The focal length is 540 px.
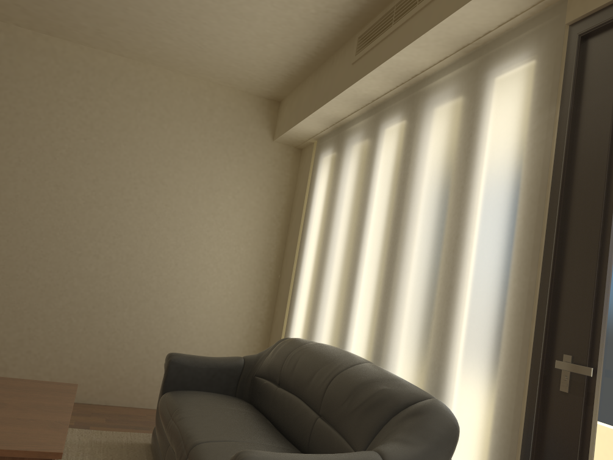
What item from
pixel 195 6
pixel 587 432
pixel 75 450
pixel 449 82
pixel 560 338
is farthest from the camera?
pixel 195 6

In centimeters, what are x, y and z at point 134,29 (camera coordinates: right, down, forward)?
(-134, -156, 420)

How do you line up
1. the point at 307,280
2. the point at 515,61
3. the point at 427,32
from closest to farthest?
the point at 515,61 → the point at 427,32 → the point at 307,280

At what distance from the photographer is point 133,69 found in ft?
15.8

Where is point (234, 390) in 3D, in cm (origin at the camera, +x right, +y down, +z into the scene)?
(-51, 113, 383)

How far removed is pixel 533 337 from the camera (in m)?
2.08

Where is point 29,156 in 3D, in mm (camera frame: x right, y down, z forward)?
(-2304, -612, 4497)

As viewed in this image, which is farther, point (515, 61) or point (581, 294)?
point (515, 61)

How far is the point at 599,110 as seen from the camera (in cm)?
202

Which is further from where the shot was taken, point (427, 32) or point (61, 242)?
point (61, 242)

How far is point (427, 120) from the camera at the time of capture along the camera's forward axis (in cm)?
311

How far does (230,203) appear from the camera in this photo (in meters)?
5.06

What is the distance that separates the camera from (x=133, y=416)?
4.38m

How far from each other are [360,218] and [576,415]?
6.73 ft

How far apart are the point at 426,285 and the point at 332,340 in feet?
3.76

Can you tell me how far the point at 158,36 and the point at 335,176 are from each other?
5.82ft

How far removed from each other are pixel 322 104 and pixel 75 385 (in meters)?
2.52

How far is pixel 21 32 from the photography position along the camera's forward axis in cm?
453

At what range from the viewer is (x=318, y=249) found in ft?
14.2

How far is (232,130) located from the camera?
5108mm

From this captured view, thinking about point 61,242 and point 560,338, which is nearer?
point 560,338

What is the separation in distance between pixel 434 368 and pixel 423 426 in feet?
1.75

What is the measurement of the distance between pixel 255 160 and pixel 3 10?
2.36 metres
